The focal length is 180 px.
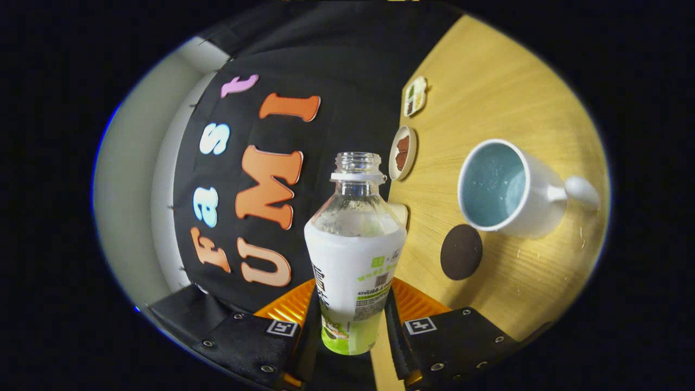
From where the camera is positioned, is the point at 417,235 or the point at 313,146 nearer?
the point at 417,235

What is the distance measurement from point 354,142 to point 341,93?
289mm

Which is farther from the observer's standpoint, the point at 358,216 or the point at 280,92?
the point at 280,92

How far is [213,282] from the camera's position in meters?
0.77

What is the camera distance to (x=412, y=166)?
18.79 inches

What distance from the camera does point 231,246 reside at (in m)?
0.73

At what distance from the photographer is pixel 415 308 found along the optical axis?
8.7 centimetres

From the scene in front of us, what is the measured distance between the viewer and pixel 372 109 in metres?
0.67

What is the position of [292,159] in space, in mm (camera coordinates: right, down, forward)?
(-243, -199, 674)

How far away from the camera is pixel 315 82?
650 millimetres

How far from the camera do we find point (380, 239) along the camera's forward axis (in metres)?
0.08

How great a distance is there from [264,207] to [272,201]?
47 mm

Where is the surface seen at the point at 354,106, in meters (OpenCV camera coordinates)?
(0.008, -0.473, 0.666)

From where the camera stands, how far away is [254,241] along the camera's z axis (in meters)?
0.72

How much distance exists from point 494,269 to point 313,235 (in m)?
0.21

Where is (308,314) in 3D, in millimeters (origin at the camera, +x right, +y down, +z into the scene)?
(-27, 77, 85)

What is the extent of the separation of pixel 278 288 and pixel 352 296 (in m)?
0.88

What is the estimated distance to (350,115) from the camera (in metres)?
0.67

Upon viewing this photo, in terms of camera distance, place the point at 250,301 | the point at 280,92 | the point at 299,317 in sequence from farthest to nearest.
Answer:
the point at 250,301, the point at 280,92, the point at 299,317

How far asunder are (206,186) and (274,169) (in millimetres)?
447

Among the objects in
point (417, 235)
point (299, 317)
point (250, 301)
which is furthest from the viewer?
point (250, 301)

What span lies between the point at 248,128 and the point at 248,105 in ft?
0.56

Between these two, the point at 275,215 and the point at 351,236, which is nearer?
the point at 351,236
